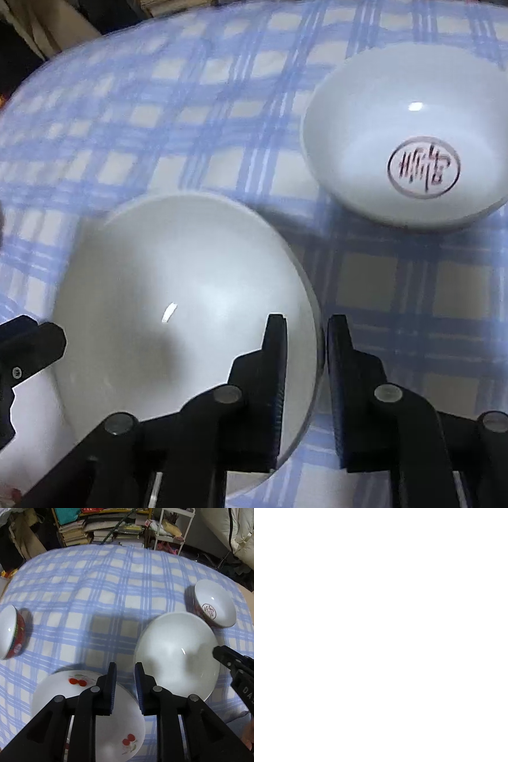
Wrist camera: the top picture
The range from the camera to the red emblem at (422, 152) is 17.9 cm.
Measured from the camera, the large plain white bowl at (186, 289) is 17.0 cm away.
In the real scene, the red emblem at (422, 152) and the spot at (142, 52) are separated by 31.1 cm, point to point.
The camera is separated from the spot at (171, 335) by 17.3 cm.
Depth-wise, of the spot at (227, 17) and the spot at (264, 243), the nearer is the spot at (264, 243).
